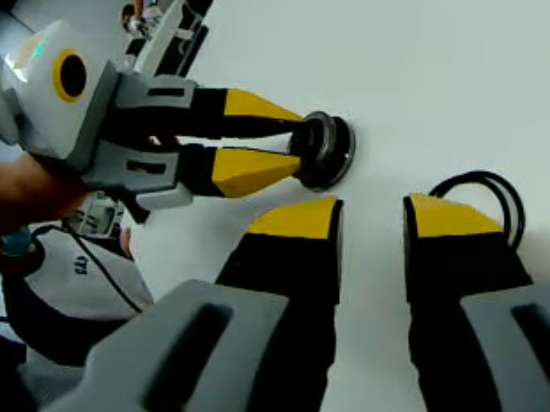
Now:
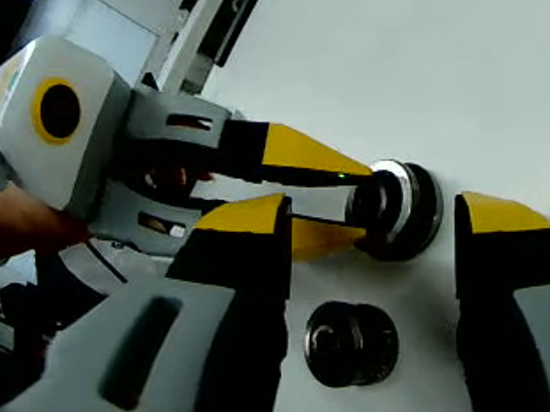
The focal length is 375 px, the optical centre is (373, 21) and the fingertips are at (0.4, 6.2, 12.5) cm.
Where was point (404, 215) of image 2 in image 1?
[324, 148]
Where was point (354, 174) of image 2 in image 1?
[291, 120]
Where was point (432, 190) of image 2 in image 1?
[347, 134]
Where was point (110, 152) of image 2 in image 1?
[103, 118]
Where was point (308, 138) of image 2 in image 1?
[260, 99]
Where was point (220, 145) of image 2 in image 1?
[191, 106]
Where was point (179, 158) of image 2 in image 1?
[156, 123]
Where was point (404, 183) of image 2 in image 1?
[326, 125]
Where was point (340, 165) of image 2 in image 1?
[282, 116]
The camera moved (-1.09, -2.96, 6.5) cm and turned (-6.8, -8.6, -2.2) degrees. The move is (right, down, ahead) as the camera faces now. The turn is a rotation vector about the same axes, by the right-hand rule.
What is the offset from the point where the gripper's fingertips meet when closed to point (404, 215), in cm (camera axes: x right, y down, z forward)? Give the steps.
Match in image 1: (324, 148)
Lens distortion: too large to triangulate
Depth ~ 12.6 cm
Right of the camera ~ 1.2 cm
Down from the camera ~ 7.2 cm
Offset = (right, down, depth) - fingertips = (1.2, 7.2, 12.6) - (0.4, 6.2, 12.5) = (0.8, 1.0, 0.1) cm
Would the fingertips close on that exact spot? maybe
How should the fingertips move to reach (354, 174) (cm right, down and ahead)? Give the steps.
Match in image 1: (291, 120)
Lens distortion: small
Corrected for the turn = (291, 120) rotated by (6.8, 8.6, 2.2) degrees = (347, 70)
Disparity in y = 70 - 174 = -104 px
Pixels from centre = 70 - 21 = 49 px
Depth = (focal length * move down - pixels from centre * move ahead) / disparity = (375 * (-2.96) - 49 * 6.5) / (-104) = (-1110 - 318.5) / (-104) = -1428.5 / (-104) = 13.7 cm
Right of the camera ~ -0.7 cm
Down from the camera ~ 6.0 cm
Offset = (right, down, depth) - fingertips = (-0.7, 6.0, 13.7) - (0.4, 6.2, 12.5) = (-1.1, -0.2, 1.2) cm
Would the fingertips close on that exact spot? maybe
